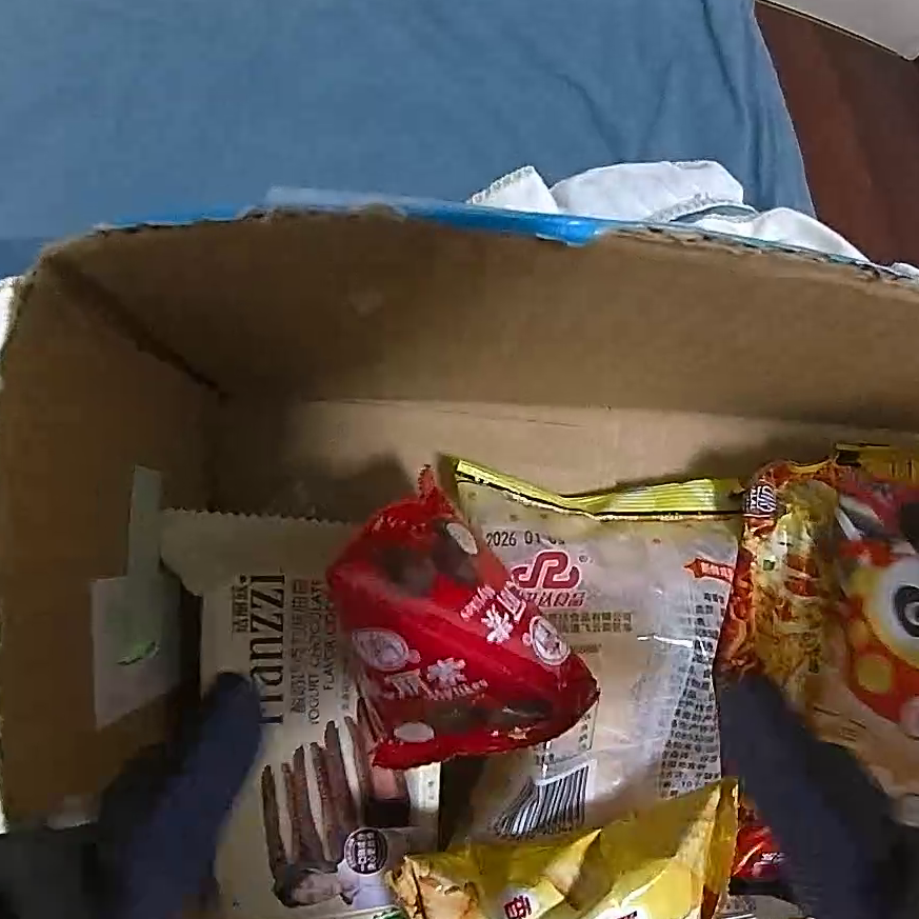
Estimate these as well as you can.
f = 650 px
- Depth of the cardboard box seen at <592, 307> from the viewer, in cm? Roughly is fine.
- Somewhere near 10 cm.
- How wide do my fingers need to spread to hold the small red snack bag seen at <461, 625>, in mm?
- Around 37 mm, I'd say.
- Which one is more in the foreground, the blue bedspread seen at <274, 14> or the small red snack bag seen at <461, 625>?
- The small red snack bag, it seems.
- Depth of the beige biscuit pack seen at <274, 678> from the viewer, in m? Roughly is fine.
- 0.13 m from the camera.
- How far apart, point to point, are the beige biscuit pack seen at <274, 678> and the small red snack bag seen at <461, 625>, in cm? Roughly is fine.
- Straight line: 5 cm.
